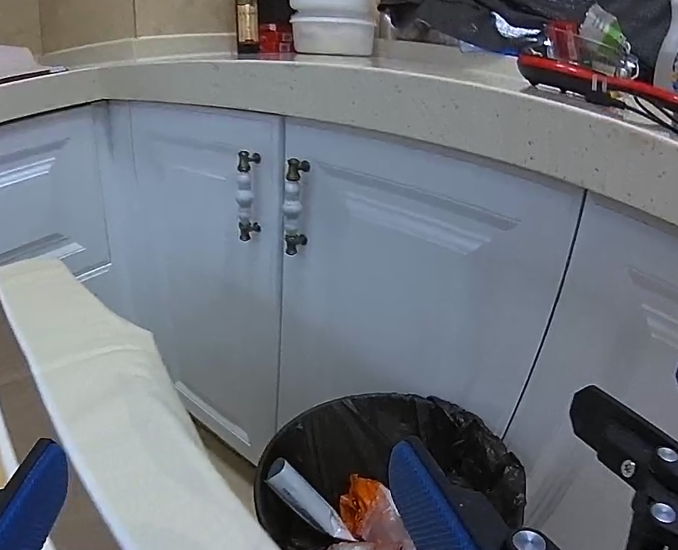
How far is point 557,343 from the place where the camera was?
17.00 inches

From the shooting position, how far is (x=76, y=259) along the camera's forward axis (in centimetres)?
77.9

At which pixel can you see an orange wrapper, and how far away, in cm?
[363,501], 46.8 cm

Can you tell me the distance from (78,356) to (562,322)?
415 millimetres

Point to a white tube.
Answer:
(302, 503)

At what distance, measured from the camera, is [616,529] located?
427 millimetres

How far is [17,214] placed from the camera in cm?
65.2

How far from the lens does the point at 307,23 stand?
886 mm

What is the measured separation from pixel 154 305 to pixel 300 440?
0.50 meters

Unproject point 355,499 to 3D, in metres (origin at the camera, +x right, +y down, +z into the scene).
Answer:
(0.026, 0.239, 0.481)

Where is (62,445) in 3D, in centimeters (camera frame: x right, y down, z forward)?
(-15.0, 9.4, 22.2)

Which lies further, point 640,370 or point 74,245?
point 74,245

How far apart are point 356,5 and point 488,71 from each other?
287 millimetres

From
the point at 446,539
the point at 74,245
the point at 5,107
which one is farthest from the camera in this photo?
the point at 74,245

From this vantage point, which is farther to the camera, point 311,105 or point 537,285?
point 311,105

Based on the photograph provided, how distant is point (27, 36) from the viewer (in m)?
0.98

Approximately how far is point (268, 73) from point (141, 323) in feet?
2.11

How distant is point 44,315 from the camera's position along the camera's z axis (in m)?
0.33

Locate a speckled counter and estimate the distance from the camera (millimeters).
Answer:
[463,98], 379 millimeters

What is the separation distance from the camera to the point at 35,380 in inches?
10.43

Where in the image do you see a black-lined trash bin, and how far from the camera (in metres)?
(471, 440), 0.495 metres
